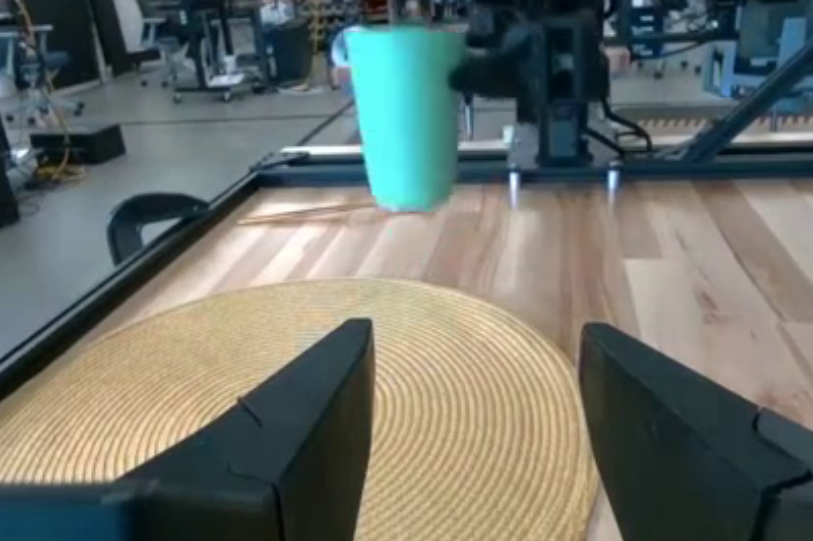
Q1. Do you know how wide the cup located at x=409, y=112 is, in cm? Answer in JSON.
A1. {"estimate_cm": 6.7}

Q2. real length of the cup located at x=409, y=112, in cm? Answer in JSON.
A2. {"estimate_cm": 12.7}

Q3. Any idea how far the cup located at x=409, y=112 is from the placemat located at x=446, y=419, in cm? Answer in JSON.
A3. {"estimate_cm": 20.0}

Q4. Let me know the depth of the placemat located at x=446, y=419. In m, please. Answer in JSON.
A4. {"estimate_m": 0.368}

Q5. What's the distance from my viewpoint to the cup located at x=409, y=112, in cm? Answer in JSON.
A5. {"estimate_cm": 44.0}

